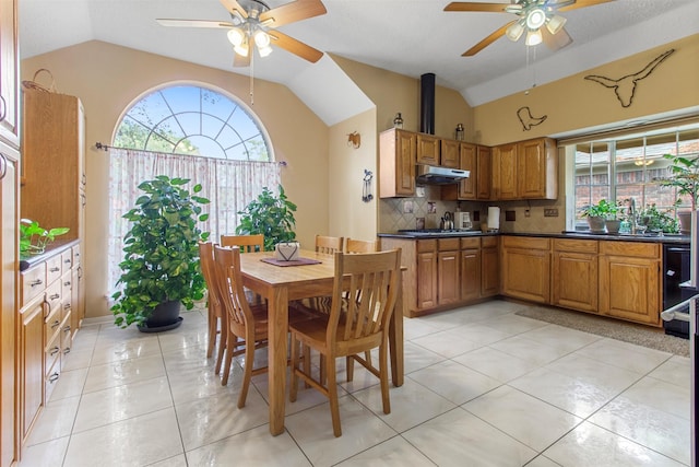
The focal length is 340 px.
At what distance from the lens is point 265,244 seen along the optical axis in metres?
3.90

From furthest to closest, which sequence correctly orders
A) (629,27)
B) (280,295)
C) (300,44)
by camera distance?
(629,27)
(300,44)
(280,295)

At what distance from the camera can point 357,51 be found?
386 centimetres

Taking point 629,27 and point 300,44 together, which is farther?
point 629,27

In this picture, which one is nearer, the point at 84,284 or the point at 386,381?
the point at 386,381

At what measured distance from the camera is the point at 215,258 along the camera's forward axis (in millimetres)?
2096

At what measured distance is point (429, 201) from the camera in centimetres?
469

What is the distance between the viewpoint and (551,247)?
400 cm

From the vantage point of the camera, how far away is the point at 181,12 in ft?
10.3

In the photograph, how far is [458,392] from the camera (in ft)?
6.99

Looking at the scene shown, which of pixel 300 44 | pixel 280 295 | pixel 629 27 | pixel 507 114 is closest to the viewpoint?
pixel 280 295

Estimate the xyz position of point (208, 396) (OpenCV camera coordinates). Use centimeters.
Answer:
(-88, 101, 210)

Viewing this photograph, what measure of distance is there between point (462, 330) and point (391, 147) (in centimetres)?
220

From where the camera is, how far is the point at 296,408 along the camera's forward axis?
1970 mm

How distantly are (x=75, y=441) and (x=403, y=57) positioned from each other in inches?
172

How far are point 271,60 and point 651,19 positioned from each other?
13.0ft

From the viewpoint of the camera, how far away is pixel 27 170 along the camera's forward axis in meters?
2.79

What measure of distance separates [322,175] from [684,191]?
411 cm

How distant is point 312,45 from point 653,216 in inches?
166

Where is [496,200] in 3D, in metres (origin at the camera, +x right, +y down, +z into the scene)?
(2.16, -0.48, 4.94)

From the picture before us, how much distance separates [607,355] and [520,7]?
109 inches

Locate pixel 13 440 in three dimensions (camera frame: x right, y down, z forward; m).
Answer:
(-1.42, 0.88, 1.43)

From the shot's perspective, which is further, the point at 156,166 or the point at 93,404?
the point at 156,166
